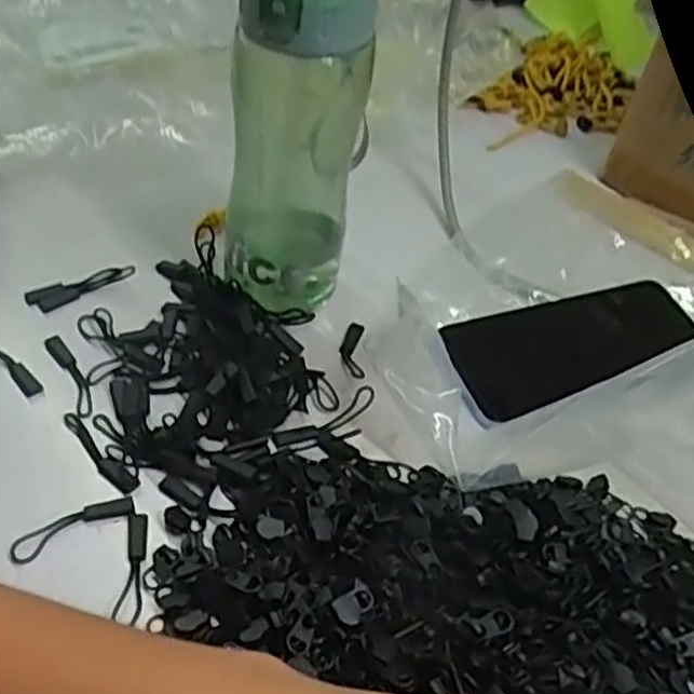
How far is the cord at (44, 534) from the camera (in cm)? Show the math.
Endpoints: (9, 558), (133, 500)
Real size ≈ 6.5 cm
Size in the image = sqrt((133 - 9)^2 + (558 - 500)^2) = 137 px
Focal length ≈ 770 px
Depth = focal length * real size / size in the image = 770 * 6.5 / 137 = 36.5 cm
